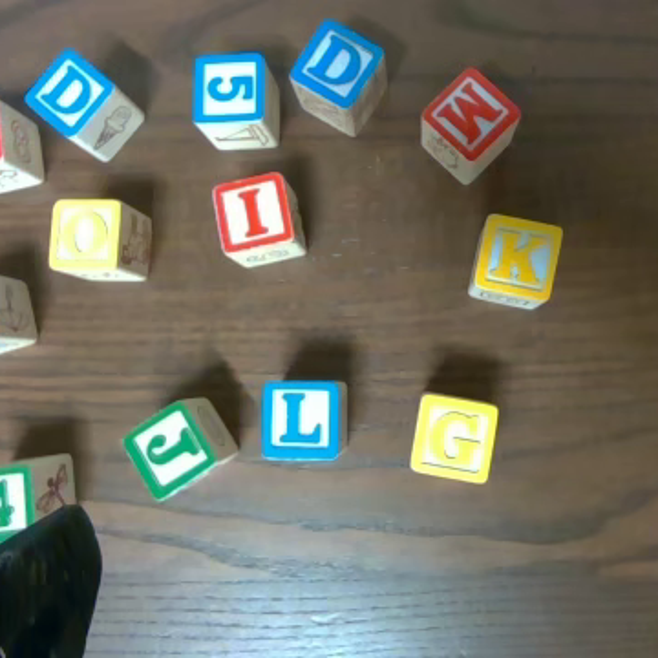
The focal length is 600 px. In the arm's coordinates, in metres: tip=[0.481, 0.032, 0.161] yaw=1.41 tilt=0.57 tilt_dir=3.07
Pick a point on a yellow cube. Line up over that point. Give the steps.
Yellow cube: at (456, 421)
Spot straight below the gripper: (403, 460)
Offset right in the image ~ 0.020 m
Offset up in the image ~ 0.018 m
Image right, in the arm's axes = (cos(yaw), sin(yaw)) = (cos(1.41), sin(1.41)) = (0.160, 0.987)
Image up, in the arm's axes = (-sin(yaw), cos(yaw)) = (-0.987, 0.160)
Move = offset right * image right + offset up * image up = 0.020 * (0.160, 0.987) + 0.018 * (-0.987, 0.160) = (-0.015, 0.023) m
New position = tip + move = (0.481, 0.032) + (-0.015, 0.023) = (0.466, 0.055) m
Length of the move = sqrt((-0.015)**2 + 0.023**2) = 0.027 m
Lined up already (within 0.02 m)? 0.027 >= 0.02, so no
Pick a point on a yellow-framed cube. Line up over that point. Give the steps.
Yellow-framed cube: at (99, 244)
Spot straight below the gripper: (403, 460)
Offset right in the image ~ -0.126 m
Offset up in the image ~ 0.089 m
Image right, in the arm's axes = (cos(yaw), sin(yaw)) = (cos(1.41), sin(1.41)) = (0.160, 0.987)
Image up, in the arm's axes = (-sin(yaw), cos(yaw)) = (-0.987, 0.160)
Move = offset right * image right + offset up * image up = -0.126 * (0.160, 0.987) + 0.089 * (-0.987, 0.160) = (-0.108, -0.110) m
New position = tip + move = (0.481, 0.032) + (-0.108, -0.110) = (0.373, -0.078) m
Length of the move = sqrt((-0.108)**2 + (-0.110)**2) = 0.154 m
Lined up already (within 0.02 m)? 0.154 >= 0.02, so no
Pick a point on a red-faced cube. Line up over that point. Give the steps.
Red-faced cube: at (258, 216)
Spot straight below the gripper: (403, 460)
Offset right in the image ~ -0.059 m
Offset up in the image ~ 0.100 m
Image right, in the arm's axes = (cos(yaw), sin(yaw)) = (cos(1.41), sin(1.41)) = (0.160, 0.987)
Image up, in the arm's axes = (-sin(yaw), cos(yaw)) = (-0.987, 0.160)
Move = offset right * image right + offset up * image up = -0.059 * (0.160, 0.987) + 0.100 * (-0.987, 0.160) = (-0.108, -0.042) m
New position = tip + move = (0.481, 0.032) + (-0.108, -0.042) = (0.373, -0.010) m
Length of the move = sqrt((-0.108)**2 + (-0.042)**2) = 0.116 m
Lined up already (within 0.02 m)? 0.116 >= 0.02, so no
